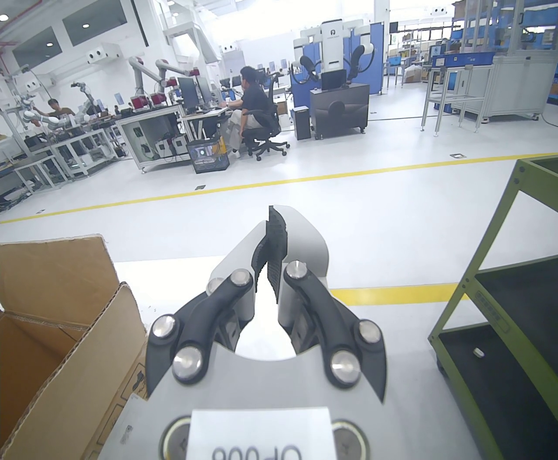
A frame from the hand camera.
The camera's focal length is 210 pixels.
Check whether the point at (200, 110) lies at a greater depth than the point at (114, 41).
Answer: No.
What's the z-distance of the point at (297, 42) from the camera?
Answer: I'd say 2.93 metres.
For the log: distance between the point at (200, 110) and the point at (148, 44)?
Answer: About 3.41 metres, straight-line.
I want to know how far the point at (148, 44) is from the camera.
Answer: 4.54 metres, roughly.
